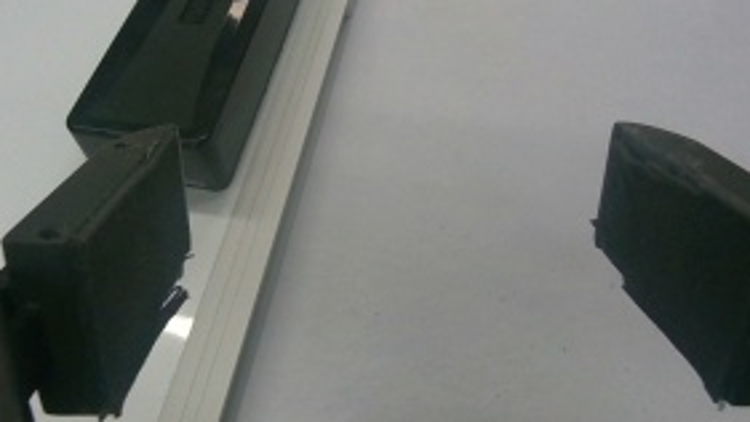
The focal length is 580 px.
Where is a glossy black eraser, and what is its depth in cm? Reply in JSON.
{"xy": [193, 33], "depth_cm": 20.4}
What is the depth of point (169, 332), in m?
0.175
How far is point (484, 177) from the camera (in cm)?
20.5
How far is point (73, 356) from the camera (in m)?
0.071
